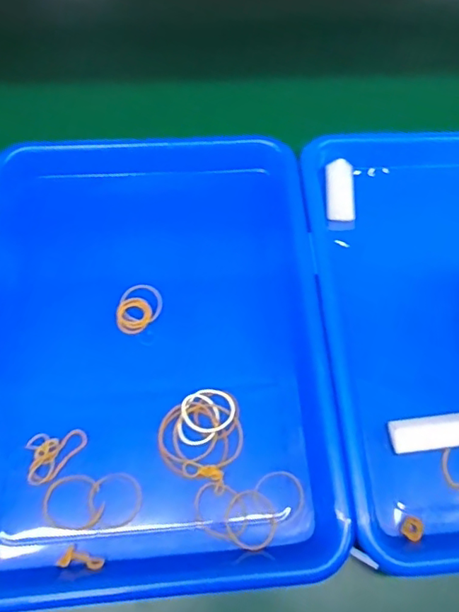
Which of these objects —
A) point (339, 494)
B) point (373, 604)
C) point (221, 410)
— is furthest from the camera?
point (373, 604)

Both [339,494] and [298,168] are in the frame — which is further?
[298,168]

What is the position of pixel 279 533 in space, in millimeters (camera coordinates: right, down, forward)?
(32, 142, 342)

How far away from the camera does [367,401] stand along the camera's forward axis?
375 millimetres

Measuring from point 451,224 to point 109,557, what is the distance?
0.367 metres

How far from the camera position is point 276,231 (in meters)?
0.416

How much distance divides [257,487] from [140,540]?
8.0 cm

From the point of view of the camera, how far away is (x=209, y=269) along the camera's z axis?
413mm

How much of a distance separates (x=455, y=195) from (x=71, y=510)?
0.392 m

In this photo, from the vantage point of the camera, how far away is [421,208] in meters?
0.460

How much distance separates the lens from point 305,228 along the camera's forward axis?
414mm

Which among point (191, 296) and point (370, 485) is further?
point (191, 296)

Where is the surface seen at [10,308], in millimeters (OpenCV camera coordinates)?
(-154, 1, 384)

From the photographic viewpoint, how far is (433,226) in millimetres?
454

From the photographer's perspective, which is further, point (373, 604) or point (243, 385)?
point (373, 604)

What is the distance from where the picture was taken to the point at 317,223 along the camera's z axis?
420mm

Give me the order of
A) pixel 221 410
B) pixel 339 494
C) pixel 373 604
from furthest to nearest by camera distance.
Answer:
pixel 373 604
pixel 221 410
pixel 339 494

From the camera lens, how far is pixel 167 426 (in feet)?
1.203

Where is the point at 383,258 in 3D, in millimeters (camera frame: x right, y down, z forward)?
(130, -40, 440)

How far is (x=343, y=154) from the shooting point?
453mm

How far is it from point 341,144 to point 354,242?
8.7cm

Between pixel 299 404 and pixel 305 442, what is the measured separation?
0.026 m

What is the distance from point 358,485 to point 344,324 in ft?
0.379
